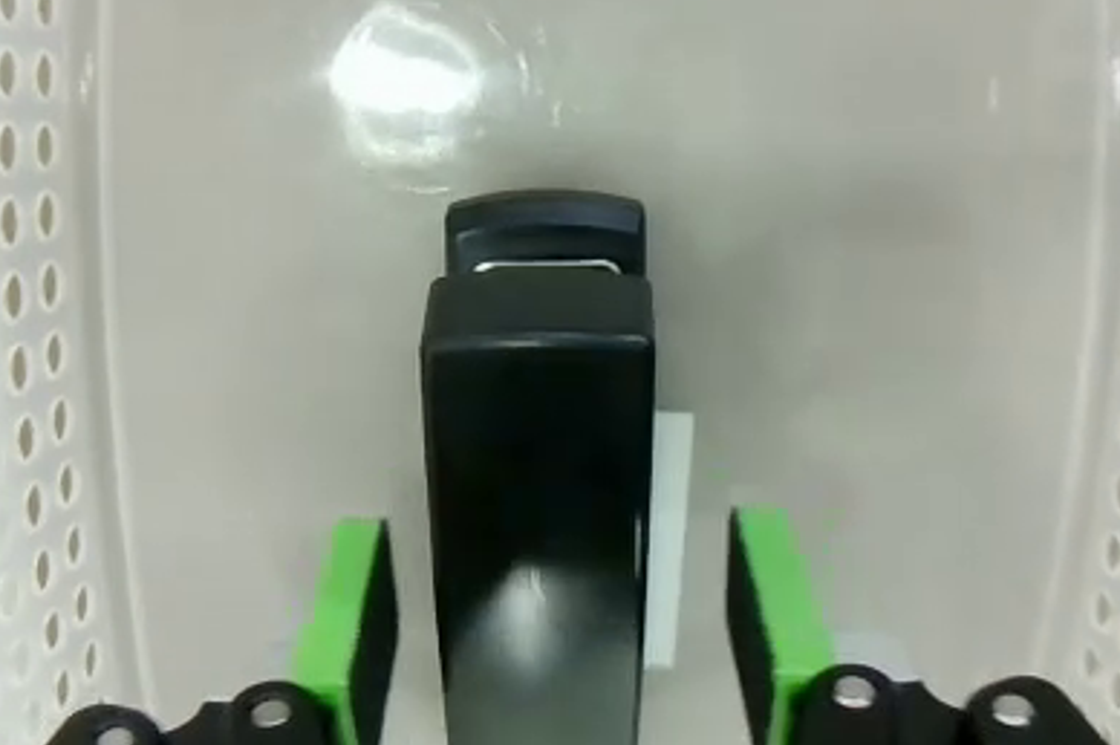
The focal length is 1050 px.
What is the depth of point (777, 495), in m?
0.182
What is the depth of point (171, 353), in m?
0.182
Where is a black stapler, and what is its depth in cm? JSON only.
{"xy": [538, 573], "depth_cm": 12.6}
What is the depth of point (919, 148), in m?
0.172
